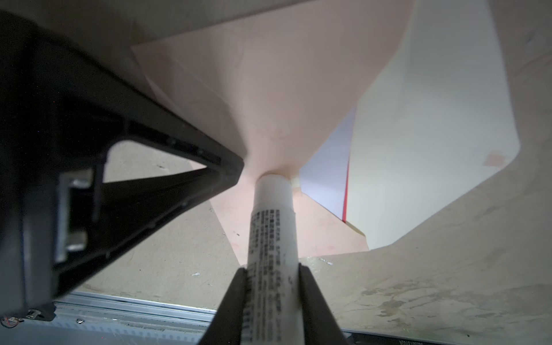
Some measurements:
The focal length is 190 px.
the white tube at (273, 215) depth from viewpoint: 93 millimeters
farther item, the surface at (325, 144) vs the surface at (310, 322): the surface at (325, 144)
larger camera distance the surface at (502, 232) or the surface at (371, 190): the surface at (502, 232)
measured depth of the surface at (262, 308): 67 millimeters
